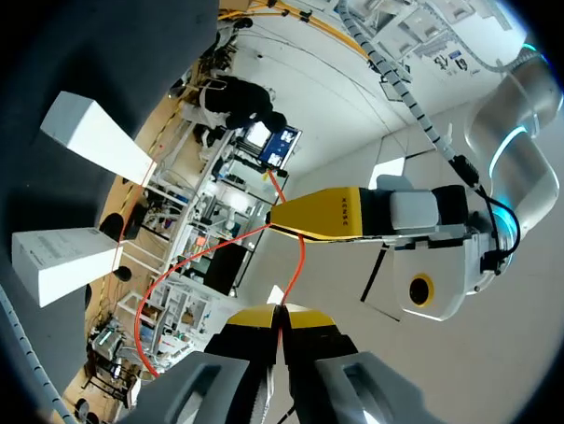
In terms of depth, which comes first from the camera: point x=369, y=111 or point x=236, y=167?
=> point x=369, y=111
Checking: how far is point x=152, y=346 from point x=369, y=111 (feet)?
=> 15.4 ft
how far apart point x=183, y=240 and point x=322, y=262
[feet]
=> 6.5 ft
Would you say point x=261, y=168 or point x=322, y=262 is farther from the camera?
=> point x=261, y=168
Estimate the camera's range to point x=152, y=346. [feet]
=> 6.3 ft
